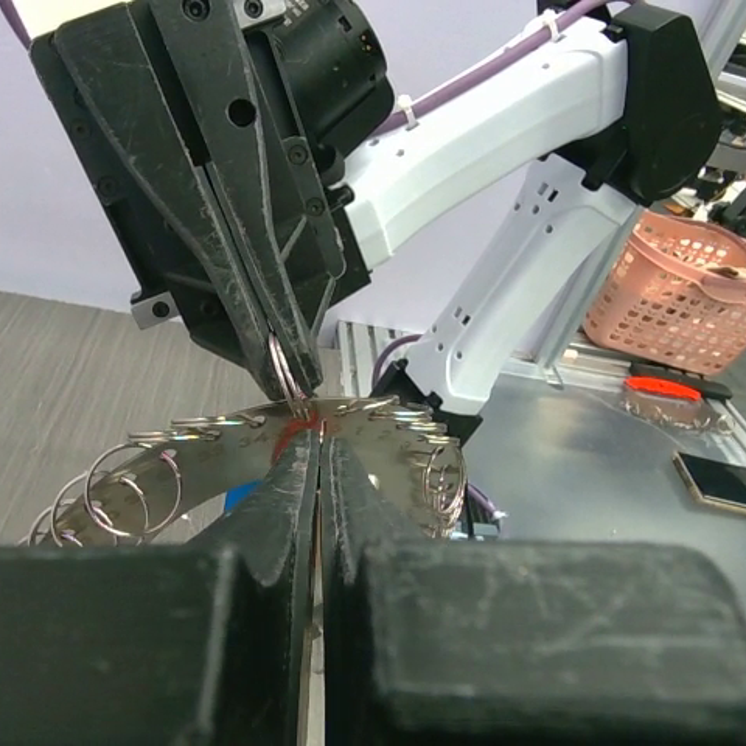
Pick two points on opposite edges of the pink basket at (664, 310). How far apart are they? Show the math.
True span: about 23.7 cm
Edge pixels: (674, 366), (733, 235)
Span in the image = sqrt((733 - 674)^2 + (366 - 235)^2) = 144 px
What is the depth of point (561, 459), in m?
0.702
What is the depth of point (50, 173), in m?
0.689
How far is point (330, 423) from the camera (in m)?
0.153
